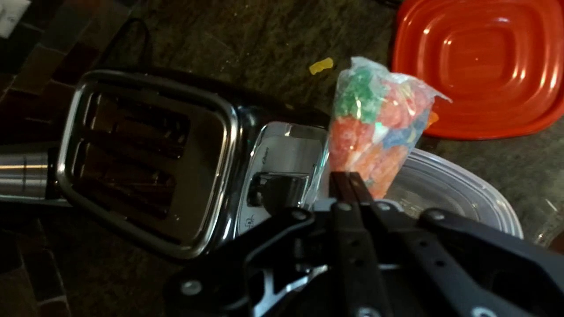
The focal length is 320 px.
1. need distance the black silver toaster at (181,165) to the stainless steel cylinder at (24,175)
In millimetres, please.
416 mm
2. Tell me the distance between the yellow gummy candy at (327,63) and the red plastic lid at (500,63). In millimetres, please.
179 mm
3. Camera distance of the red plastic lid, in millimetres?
310 mm
